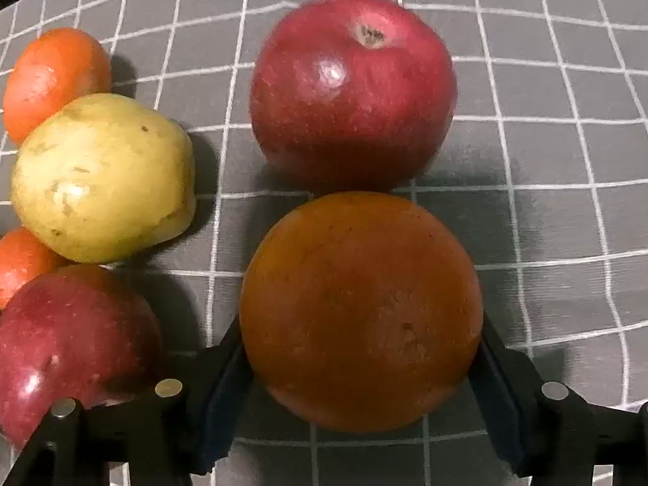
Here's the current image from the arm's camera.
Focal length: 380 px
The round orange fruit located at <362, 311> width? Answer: 6.2cm
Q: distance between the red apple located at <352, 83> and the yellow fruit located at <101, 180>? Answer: 8.2cm
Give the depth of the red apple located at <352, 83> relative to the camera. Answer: 9.7cm
